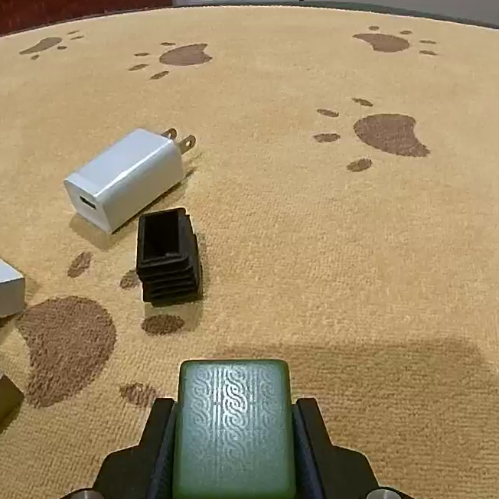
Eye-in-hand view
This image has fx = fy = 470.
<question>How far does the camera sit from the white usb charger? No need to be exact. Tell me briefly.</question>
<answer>Estimated at 7 in.</answer>
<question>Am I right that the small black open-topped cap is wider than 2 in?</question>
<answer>No.</answer>
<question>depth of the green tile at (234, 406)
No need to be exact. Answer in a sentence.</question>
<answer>I'd estimate 4 in.</answer>
